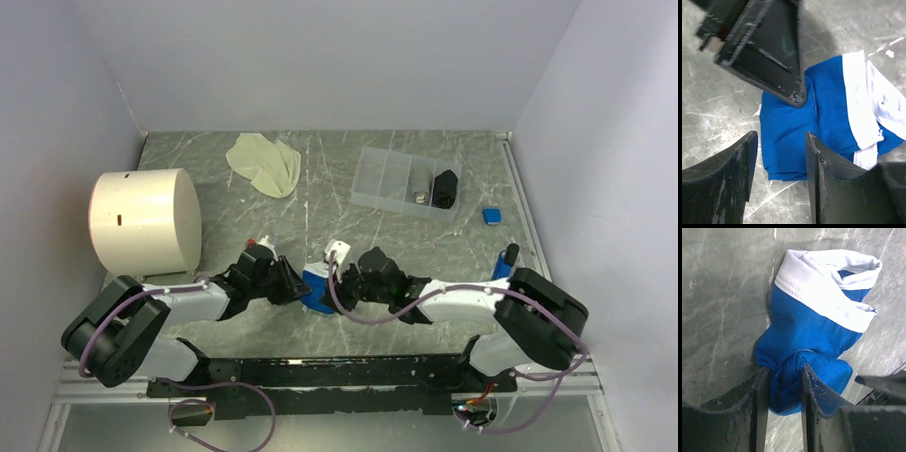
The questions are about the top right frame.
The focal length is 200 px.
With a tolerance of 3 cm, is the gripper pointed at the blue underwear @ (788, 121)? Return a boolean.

true

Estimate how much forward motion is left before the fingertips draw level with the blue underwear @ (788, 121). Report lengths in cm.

2.4 cm

